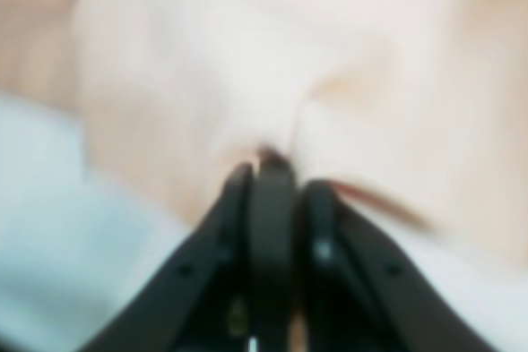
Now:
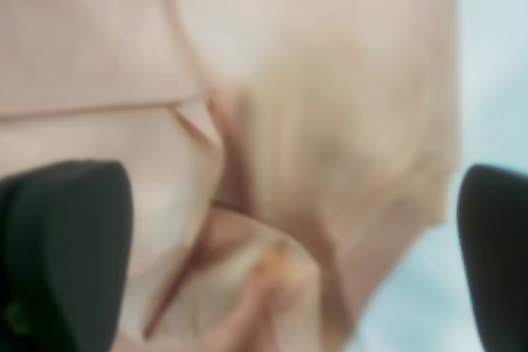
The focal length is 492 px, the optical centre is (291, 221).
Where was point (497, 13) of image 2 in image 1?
out of view
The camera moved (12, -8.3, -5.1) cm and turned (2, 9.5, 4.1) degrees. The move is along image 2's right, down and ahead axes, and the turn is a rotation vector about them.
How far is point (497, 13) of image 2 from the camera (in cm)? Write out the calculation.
Match in image 1: out of view, so can't triangulate
Estimated depth ~ 20.8 cm
